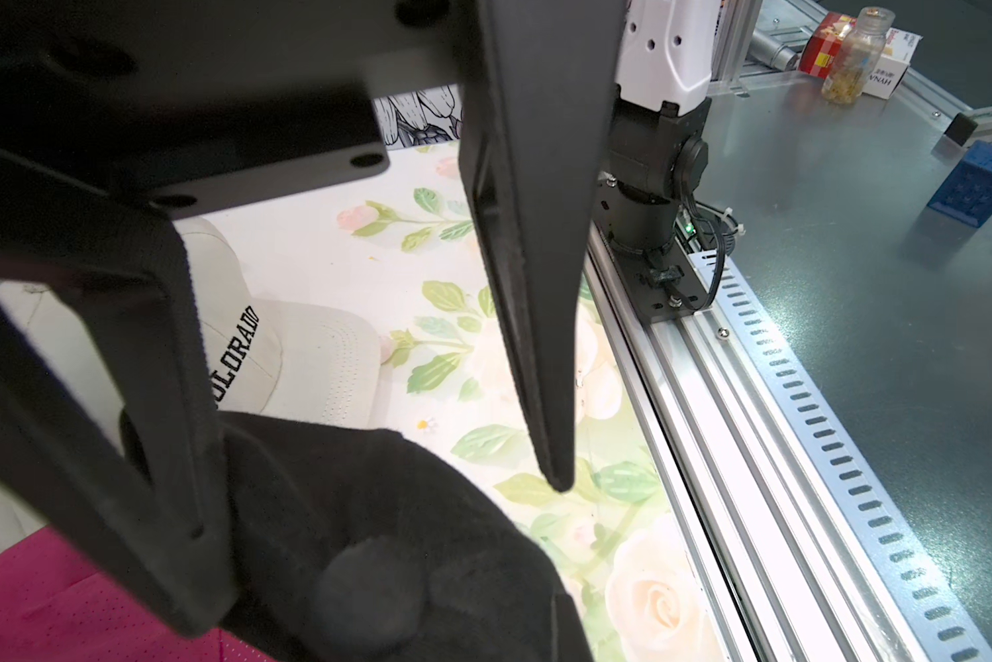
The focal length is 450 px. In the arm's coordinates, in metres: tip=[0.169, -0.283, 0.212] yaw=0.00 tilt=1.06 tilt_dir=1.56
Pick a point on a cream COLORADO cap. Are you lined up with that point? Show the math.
Cream COLORADO cap: pixel (257, 342)
Where the gripper would land, going straight down: (544, 658)
Gap right in the picture ≈ -0.212 m
Gap up in the picture ≈ 0.184 m
Picture right, in the arm's axes = (cos(yaw), sin(yaw)) = (cos(0.00), sin(0.00)) = (1.000, 0.000)
Picture up, in the arm's axes = (-sin(yaw), cos(yaw)) = (0.000, 1.000)
Move = gap right × picture right + gap up × picture up = -0.212 × (1.000, 0.000) + 0.184 × (0.000, 1.000) = (-0.212, 0.184) m
New position = tip + move = (0.169, -0.283) + (-0.212, 0.184) = (-0.043, -0.099) m
Distance to move = √((-0.212)² + 0.184²) = 0.281 m
Lined up (within 0.02 m)? 0.281 ≥ 0.02, so no
